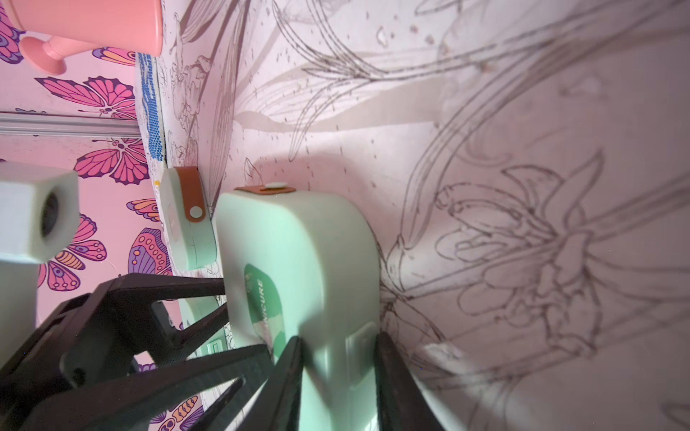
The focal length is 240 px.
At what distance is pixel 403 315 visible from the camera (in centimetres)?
9.1

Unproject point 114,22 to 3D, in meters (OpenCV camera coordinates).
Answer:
(-0.249, -0.194, 0.267)

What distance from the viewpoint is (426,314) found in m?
0.083

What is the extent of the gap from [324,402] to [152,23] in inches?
15.52

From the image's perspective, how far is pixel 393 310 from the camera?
9.4 centimetres

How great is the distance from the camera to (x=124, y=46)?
29.4cm

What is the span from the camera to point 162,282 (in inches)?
6.07

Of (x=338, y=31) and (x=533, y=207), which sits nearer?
(x=533, y=207)

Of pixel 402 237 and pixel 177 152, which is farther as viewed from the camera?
pixel 177 152

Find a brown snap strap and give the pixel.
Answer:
[265, 189]

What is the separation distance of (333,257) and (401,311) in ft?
0.109

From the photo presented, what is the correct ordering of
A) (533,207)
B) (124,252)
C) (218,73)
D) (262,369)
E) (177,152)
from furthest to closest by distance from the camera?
(124,252), (177,152), (218,73), (262,369), (533,207)

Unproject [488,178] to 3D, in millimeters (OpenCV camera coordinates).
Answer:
(39, -8, 63)

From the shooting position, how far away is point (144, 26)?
11.03 inches

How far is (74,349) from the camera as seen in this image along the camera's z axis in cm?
10.5

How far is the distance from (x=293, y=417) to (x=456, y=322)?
2.30 inches

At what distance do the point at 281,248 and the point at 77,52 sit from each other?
0.442m

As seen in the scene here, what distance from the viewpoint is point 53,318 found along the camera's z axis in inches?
4.90
